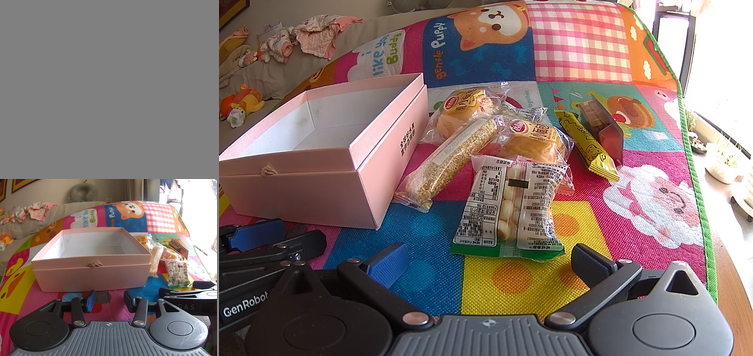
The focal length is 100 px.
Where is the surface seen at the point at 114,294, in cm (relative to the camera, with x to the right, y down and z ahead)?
(0.9, 4.3, 16.8)

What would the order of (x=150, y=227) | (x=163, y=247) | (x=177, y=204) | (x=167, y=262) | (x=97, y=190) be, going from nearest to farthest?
(x=167, y=262) → (x=163, y=247) → (x=150, y=227) → (x=97, y=190) → (x=177, y=204)

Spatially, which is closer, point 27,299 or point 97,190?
point 27,299

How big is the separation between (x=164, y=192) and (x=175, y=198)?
3.924 ft

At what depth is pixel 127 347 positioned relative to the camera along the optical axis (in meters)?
0.039

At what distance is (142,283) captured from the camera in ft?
0.588

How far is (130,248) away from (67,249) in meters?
0.194

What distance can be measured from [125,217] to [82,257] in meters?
0.377

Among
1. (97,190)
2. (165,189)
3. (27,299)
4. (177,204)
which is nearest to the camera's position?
(27,299)

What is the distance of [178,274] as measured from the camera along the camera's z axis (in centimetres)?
18.8

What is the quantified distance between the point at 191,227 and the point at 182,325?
9.488 feet

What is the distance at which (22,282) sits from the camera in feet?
0.563

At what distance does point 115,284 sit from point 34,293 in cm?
15.5

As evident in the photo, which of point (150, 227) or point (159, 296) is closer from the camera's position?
point (159, 296)

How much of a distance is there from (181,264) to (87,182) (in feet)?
4.323

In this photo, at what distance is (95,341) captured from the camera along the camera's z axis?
44mm

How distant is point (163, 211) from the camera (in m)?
0.437

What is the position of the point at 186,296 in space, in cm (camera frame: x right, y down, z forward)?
(11.2, 4.1, 11.1)

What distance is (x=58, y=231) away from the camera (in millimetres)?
405

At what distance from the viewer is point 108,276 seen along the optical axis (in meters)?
0.156

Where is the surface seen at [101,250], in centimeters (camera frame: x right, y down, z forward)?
(-2.2, -5.3, 29.5)

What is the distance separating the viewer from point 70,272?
14.1 cm

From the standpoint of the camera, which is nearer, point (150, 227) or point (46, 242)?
point (46, 242)
